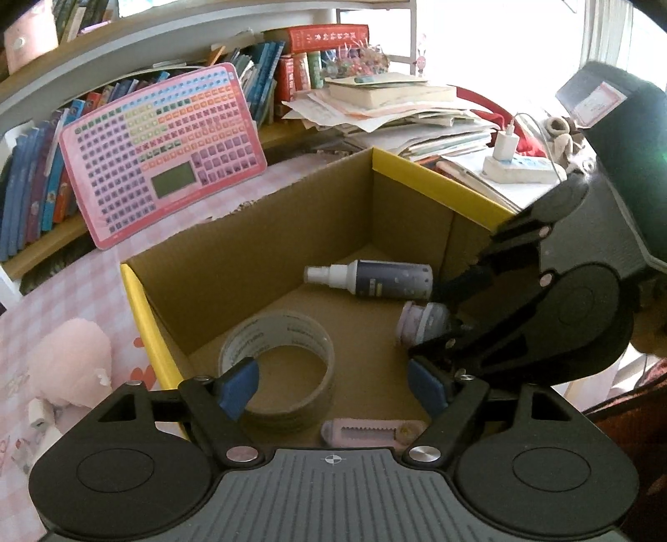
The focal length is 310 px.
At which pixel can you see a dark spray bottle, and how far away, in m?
[374, 277], 0.276 m

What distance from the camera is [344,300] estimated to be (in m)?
0.289

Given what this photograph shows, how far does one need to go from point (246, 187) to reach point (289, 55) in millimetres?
319

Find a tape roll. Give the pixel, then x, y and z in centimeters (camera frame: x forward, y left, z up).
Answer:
[277,369], at (24.2, 4.6, -6.6)

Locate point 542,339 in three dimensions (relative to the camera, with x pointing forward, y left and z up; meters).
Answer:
(0.097, -0.078, -0.019)

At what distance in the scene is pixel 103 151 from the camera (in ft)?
1.117

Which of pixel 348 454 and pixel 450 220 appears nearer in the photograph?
pixel 348 454

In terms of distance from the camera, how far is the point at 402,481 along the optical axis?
0.051m

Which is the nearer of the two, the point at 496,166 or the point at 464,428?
the point at 464,428

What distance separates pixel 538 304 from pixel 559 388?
0.173 m

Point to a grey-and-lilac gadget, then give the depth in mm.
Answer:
(423, 322), 209 mm

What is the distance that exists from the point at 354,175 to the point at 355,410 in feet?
0.675

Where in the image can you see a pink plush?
(70, 367)

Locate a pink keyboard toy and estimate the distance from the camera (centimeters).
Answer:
(163,154), 39.8 centimeters

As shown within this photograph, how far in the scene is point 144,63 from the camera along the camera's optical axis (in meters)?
0.417

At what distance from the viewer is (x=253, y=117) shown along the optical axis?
53.2cm

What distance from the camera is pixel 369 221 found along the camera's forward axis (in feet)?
1.051

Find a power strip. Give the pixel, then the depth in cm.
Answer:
(517, 166), 42.7 cm

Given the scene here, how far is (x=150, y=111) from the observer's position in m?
0.364

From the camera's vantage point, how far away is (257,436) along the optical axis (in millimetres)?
197

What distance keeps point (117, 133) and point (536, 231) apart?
1.730 ft

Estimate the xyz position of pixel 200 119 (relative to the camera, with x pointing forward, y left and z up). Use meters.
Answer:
(0.413, 0.215, 0.270)

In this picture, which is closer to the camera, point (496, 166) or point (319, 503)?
point (319, 503)
